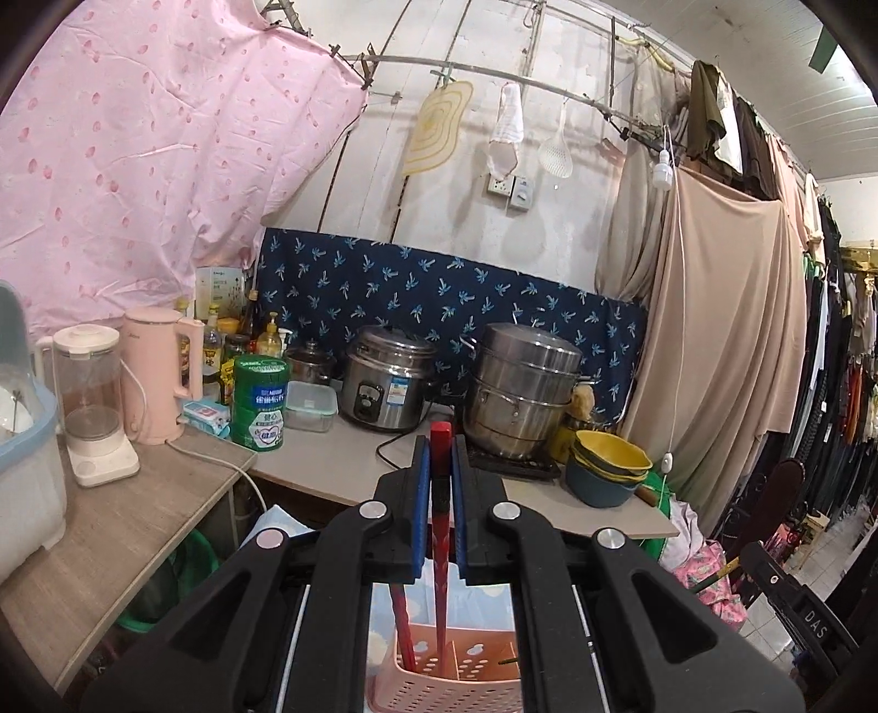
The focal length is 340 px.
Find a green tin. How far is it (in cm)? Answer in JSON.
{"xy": [259, 401], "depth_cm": 60.2}
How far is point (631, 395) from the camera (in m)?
1.07
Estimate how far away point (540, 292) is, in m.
1.10
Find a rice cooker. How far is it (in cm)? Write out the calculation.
Position in the image: (387, 378)
Edge pixels: (346, 369), (425, 390)
Span in pixels = sqrt((425 - 346)**2 + (390 - 369)**2) = 82 px
Physical span ~ 22.1 cm
Depth = focal length * physical span / span in pixels = 340 * 22.1 / 82 = 91.6 cm
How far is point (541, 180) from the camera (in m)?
1.14
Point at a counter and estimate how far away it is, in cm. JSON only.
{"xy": [330, 467], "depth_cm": 67.1}
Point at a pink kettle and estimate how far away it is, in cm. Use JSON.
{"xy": [157, 378], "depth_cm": 44.4}
